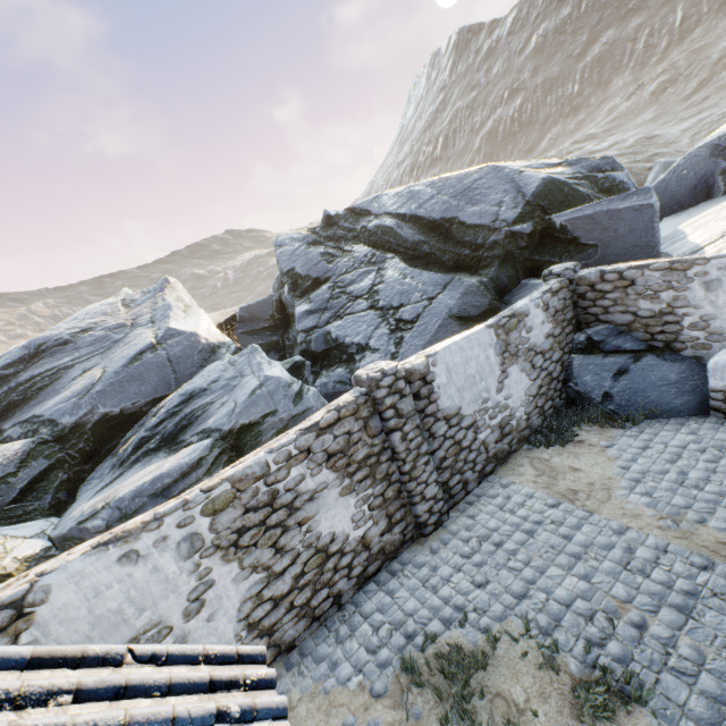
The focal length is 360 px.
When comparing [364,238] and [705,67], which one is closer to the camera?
[364,238]

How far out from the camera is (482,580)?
5.49 metres

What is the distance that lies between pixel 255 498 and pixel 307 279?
10702mm

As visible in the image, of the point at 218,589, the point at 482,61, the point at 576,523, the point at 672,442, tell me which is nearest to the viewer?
the point at 218,589

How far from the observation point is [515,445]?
26.3 feet

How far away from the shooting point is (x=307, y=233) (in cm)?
1673

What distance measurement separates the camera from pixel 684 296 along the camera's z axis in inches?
288

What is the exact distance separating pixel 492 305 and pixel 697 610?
780cm

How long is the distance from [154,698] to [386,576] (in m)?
5.03

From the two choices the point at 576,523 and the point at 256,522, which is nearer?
the point at 256,522

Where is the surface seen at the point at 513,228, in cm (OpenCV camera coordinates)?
(455, -407, 1100)

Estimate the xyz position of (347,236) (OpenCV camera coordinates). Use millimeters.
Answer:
(-655, -5406, 15516)

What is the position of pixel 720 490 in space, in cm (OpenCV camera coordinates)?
(551, 196, 559)

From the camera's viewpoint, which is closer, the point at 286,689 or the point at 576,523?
the point at 286,689

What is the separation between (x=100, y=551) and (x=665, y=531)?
294 inches

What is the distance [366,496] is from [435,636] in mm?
2061

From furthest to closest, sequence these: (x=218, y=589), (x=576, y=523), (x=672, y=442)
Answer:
(x=672, y=442), (x=576, y=523), (x=218, y=589)

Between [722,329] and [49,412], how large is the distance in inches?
688

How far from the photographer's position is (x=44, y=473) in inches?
404

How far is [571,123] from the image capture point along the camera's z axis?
58344 mm

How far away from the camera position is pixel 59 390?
42.3ft

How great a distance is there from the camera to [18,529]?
28.6 ft

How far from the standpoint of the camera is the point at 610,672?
156 inches
